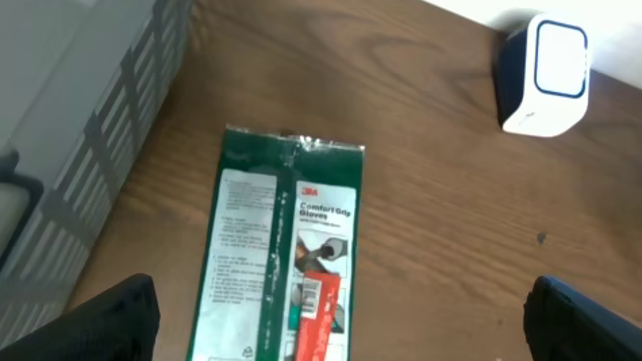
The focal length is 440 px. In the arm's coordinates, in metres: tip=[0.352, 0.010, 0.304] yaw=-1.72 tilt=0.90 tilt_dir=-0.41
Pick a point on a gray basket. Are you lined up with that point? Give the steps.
Gray basket: at (52, 76)
Going straight down, the gripper lands at: (222, 323)
Error right in the image ≈ -0.104 m
Error up in the image ≈ 0.103 m
Image right, in the arm's axes = (cos(yaw), sin(yaw)) = (cos(-1.72), sin(-1.72)) = (-0.149, -0.989)
Image up, in the arm's axes = (-sin(yaw), cos(yaw)) = (0.989, -0.149)
Move = error right · image right + error up · image up = -0.104 · (-0.149, -0.989) + 0.103 · (0.989, -0.149) = (0.117, 0.088) m
Goal = tip + move = (0.352, 0.010) + (0.117, 0.088) = (0.469, 0.098) m
Length of the move = √(0.117² + 0.088²) = 0.146 m
Lined up (within 0.02 m)? 0.146 ≥ 0.02, so no
